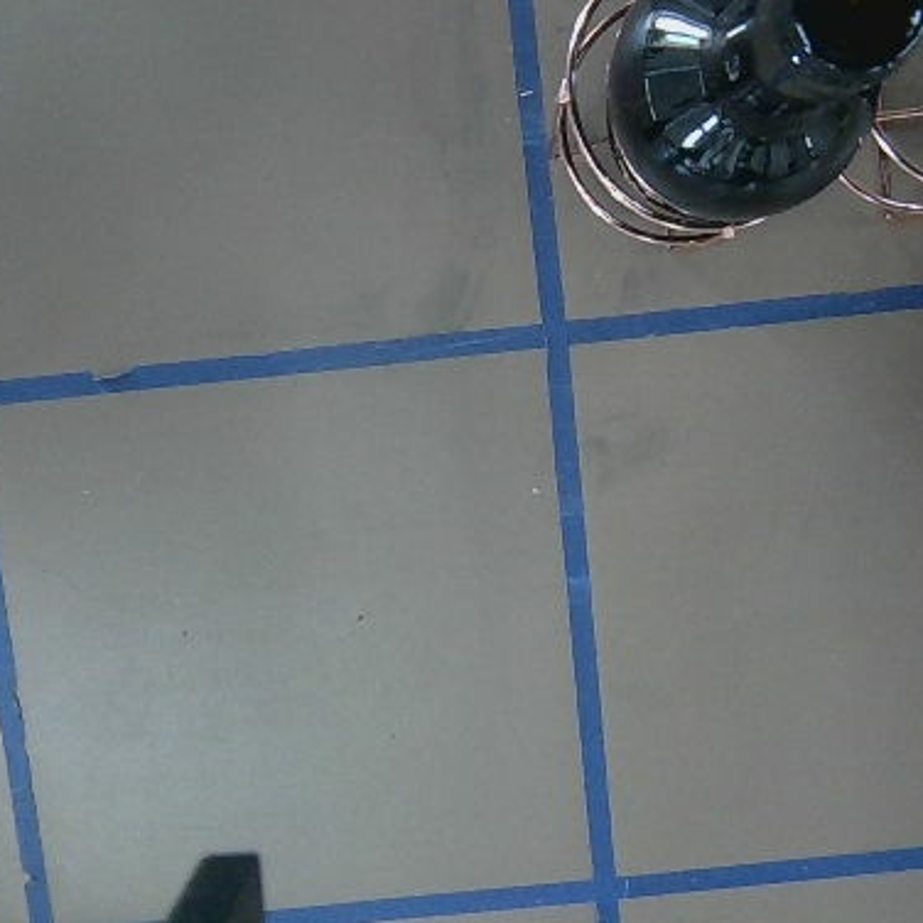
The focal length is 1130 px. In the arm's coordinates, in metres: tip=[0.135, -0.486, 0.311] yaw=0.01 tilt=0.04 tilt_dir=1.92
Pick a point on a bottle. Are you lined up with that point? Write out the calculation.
Bottle: at (803, 35)
Where the gripper would land: (560, 548)
Offset right in the image ≈ 0.042 m
Offset up in the image ≈ 0.132 m
Image right, in the arm's axes = (cos(yaw), sin(yaw)) = (cos(0.01), sin(0.01)) = (1.000, 0.010)
Image up, in the arm's axes = (-sin(yaw), cos(yaw)) = (-0.010, 1.000)
Move = offset right × image right + offset up × image up = 0.042 × (1.000, 0.010) + 0.132 × (-0.010, 1.000) = (0.041, 0.132) m
Target = tip + move = (0.135, -0.486) + (0.041, 0.132) = (0.176, -0.354) m
Distance to move = √(0.041² + 0.132²) = 0.138 m
Lined up (within 0.02 m)? 0.138 ≥ 0.02, so no
